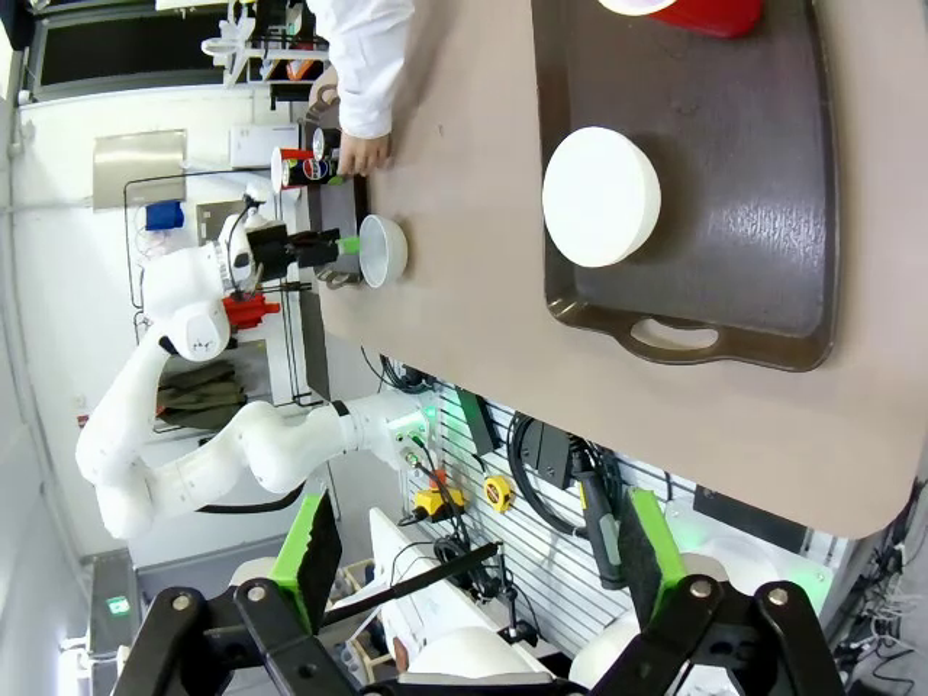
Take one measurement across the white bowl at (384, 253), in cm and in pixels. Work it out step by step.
Physical size ≈ 10.2 cm
Edges: (381, 216), (385, 284)
Apparent size = √((385 - 381)² + (284 - 216)²) = 68 px
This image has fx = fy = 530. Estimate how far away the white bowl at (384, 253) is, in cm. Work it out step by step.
Distance from the camera = focal length × physical size / apparent size = 530 × 10.2 / 68 = 79.5 cm
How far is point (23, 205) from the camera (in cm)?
291.3
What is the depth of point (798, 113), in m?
0.283
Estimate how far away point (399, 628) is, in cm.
136.1
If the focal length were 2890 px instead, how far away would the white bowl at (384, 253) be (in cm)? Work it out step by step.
Distance from the camera = focal length × physical size / apparent size = 2890 × 10.2 / 68 = 433.5 cm
